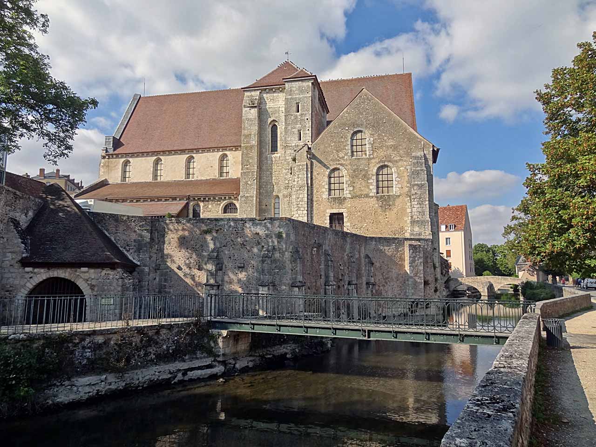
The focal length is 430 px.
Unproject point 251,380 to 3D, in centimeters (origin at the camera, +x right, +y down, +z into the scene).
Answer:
(-152, 509, 1388)

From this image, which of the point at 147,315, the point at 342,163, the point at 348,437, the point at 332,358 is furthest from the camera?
the point at 342,163

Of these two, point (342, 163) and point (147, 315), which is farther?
point (342, 163)

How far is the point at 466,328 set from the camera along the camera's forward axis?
12.2 metres

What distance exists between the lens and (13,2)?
45.9 feet

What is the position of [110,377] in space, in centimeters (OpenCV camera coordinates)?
(-528, 435, 1206)

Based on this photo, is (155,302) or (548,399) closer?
(548,399)

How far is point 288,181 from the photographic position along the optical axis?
29219 mm

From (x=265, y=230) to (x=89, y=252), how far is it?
6.78 metres

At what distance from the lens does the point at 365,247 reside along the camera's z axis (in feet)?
81.8

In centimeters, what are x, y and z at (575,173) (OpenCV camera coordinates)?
(802, -143, 1235)

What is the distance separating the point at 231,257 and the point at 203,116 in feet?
64.1

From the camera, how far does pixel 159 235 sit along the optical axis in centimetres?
1881

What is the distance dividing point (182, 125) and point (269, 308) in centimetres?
2185

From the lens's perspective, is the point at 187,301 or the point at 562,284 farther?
the point at 562,284

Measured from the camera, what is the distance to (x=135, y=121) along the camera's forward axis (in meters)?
35.6

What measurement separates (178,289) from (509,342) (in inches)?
546

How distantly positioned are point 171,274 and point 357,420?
36.0 feet

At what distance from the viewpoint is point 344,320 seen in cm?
1402

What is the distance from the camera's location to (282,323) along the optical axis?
1362 cm

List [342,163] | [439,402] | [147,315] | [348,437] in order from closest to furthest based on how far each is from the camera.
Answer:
[348,437], [439,402], [147,315], [342,163]

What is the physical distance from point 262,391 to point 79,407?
488 centimetres

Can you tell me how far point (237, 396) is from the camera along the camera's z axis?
1222 centimetres
